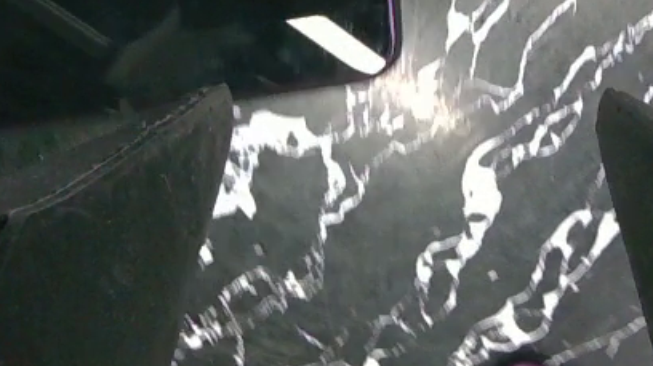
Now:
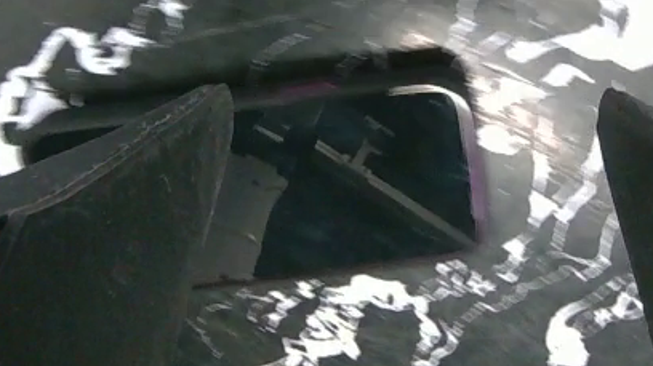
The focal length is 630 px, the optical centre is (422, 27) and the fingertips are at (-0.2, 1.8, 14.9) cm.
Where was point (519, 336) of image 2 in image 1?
[432, 180]
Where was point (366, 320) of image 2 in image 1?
[263, 168]
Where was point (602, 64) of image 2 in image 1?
out of view
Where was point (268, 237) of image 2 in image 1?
[155, 57]
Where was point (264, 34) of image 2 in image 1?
out of view
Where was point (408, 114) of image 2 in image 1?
out of view
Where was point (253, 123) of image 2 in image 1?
out of view
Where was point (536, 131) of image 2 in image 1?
out of view
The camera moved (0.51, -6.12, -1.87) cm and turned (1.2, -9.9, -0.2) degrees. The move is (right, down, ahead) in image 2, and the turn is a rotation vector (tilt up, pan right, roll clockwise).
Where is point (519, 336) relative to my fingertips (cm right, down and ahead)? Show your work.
In image 1: (432, 180)
Lens distortion: small
Without the rotation = (432, 180) rotated by (-1.2, 9.9, 0.2) degrees = (542, 197)
Shift in y = 197 - 336 = -139 px
Pixels from centre = 197 - 27 = 170 px
Depth = (focal length × move down - pixels from centre × move ahead) / shift = (630 × (-6.12) - 170 × (-1.87)) / (-139) = (-3855.6 - (-317.9)) / (-139) = -3537.7 / (-139) = 25.5 cm
Right of the camera ≈ 4.0 cm
Down from the camera ≈ 12.7 cm
Offset = (right, down, depth) - fingertips = (4.0, 12.7, 25.5) - (-0.2, 1.8, 14.9) = (4.2, 10.9, 10.6) cm
Between the fingers? no
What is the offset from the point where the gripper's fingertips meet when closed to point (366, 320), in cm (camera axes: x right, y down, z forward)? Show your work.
In image 1: (263, 168)
Lens distortion: small
Without the rotation = (263, 168) rotated by (-1.2, 9.9, 0.2) degrees = (374, 177)
Shift in y = 177 - 320 = -143 px
Pixels from centre = 177 - 27 = 150 px
Depth = (focal length × move down - pixels from centre × move ahead) / shift = (630 × (-6.12) - 150 × (-1.87)) / (-143) = (-3855.6 - (-280.5)) / (-143) = -3575.1 / (-143) = 25.0 cm
Right of the camera ≈ -2.2 cm
Down from the camera ≈ 11.8 cm
Offset = (right, down, depth) - fingertips = (-2.2, 11.8, 25.0) - (-0.2, 1.8, 14.9) = (-2.0, 10.0, 10.1) cm
Between the fingers? no
